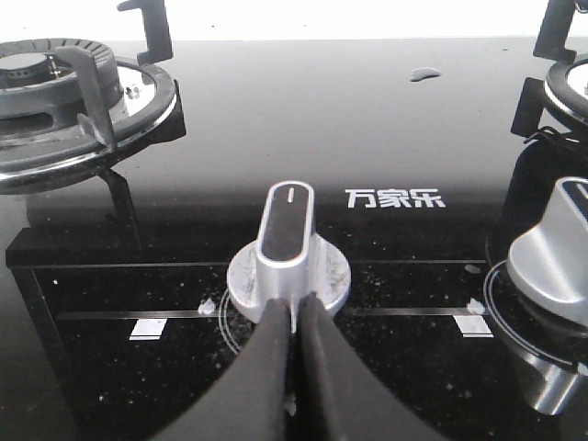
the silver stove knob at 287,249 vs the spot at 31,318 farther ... The spot at 31,318
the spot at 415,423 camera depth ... 5.6 cm
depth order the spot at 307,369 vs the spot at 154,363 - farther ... The spot at 154,363
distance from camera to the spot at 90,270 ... 18.6 cm
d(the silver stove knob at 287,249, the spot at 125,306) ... 7.7 cm
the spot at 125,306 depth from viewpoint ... 17.0 cm
